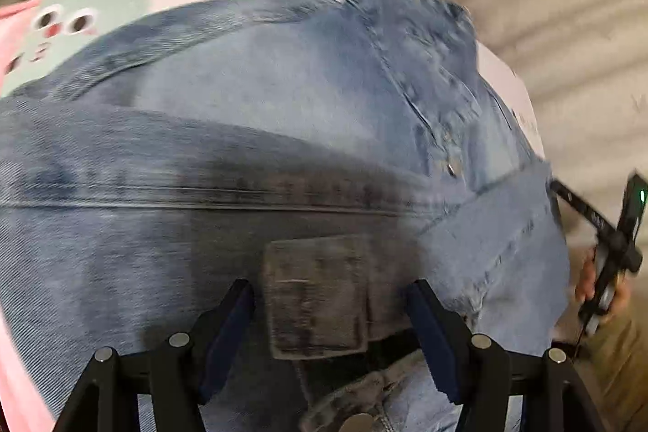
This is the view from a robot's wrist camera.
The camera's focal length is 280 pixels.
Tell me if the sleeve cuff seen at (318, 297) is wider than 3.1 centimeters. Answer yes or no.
Yes
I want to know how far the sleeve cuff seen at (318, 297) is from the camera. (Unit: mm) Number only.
107
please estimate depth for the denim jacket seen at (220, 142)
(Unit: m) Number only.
0.113
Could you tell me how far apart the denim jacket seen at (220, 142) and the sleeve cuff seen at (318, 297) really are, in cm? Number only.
7.7
